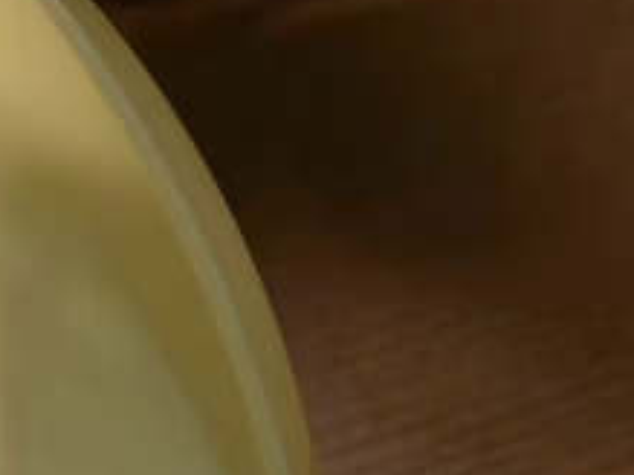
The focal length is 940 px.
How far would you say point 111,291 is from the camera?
0.10 metres

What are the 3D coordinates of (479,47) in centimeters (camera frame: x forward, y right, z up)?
(25.1, 4.3, 5.0)

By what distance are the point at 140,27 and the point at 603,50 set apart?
0.405 feet

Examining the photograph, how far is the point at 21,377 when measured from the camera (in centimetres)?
10.6

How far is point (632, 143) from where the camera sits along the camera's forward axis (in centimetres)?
25.4

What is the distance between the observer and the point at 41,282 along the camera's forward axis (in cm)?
10.2

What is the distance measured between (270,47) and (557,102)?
0.08 meters

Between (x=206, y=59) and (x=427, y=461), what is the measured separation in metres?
0.12

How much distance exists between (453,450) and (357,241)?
5.8 cm

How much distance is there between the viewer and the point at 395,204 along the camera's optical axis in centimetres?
24.3

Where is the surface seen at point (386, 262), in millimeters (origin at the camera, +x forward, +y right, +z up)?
(241, 18, -6)

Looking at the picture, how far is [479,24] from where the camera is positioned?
0.25 metres

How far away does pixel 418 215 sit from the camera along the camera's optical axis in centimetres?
24.4

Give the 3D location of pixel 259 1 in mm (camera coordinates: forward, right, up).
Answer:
(244, -15, 61)

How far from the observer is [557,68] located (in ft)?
0.83

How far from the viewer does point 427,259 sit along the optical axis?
24.3 centimetres

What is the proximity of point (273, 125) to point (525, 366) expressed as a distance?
90 millimetres
